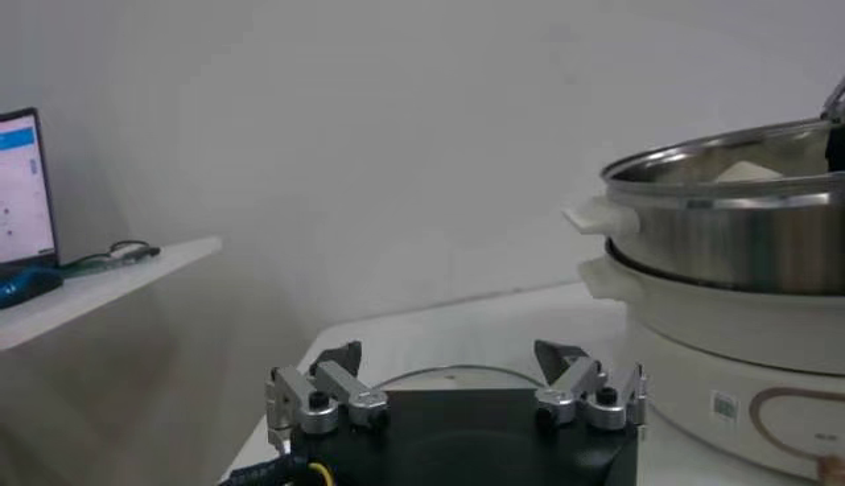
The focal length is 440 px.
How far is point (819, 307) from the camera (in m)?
0.256
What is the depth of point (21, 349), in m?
0.856
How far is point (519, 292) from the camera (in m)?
0.742
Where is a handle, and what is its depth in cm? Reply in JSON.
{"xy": [605, 218], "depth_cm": 35.9}
